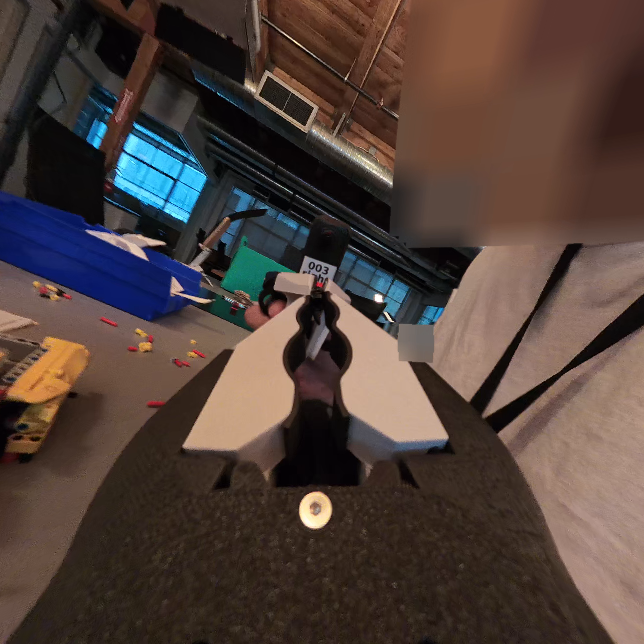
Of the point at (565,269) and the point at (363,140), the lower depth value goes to the point at (565,269).
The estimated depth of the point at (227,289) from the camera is 58.0 inches.
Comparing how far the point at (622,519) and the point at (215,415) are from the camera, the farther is the point at (622,519).
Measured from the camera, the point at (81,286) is 18.2 inches away.
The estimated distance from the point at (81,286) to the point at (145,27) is 194.7 inches.
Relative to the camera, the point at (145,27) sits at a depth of 132.0 inches.
